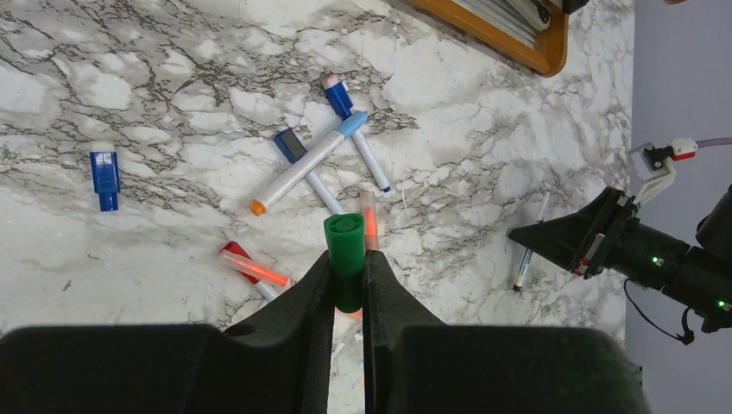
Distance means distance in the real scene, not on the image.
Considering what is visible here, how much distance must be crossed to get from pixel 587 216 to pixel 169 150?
403mm

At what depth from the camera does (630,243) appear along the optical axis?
1.225 ft

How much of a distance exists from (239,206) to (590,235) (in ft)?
1.15

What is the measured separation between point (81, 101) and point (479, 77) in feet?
1.23

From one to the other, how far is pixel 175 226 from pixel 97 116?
7.9 cm

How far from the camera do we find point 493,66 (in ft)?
1.46

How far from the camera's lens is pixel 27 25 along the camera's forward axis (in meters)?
0.20

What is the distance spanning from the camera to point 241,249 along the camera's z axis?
0.854ft

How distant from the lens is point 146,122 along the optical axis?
23.6 centimetres

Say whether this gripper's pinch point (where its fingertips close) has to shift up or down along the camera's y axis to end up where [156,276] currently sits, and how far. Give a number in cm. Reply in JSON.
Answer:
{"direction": "down", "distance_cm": 2.3}

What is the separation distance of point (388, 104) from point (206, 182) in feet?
0.59

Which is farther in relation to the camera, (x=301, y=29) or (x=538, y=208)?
(x=538, y=208)

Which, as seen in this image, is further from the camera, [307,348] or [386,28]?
[386,28]

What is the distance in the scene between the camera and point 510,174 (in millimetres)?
472

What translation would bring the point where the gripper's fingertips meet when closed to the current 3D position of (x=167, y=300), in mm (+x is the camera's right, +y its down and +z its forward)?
(-126, 40, 96)

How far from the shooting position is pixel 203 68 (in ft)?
0.84

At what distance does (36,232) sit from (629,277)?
1.618 ft

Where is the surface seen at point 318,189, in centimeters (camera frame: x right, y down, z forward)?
(-4.1, -1.8, 30.3)

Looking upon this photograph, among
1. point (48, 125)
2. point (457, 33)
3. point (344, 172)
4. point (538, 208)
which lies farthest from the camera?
point (538, 208)

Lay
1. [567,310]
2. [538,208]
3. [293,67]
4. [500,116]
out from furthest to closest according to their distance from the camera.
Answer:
[567,310], [538,208], [500,116], [293,67]

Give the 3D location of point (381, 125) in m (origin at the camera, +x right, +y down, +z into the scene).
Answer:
(0.012, -0.080, 0.348)

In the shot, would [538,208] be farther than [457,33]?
Yes

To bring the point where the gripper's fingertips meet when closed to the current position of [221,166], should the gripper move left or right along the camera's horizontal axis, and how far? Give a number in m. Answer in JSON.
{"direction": "left", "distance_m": 0.097}

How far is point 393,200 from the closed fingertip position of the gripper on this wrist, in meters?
0.21

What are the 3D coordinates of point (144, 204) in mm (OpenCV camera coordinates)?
(-143, -4, 236)

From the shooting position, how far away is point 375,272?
0.375 feet

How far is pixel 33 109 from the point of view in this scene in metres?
0.20
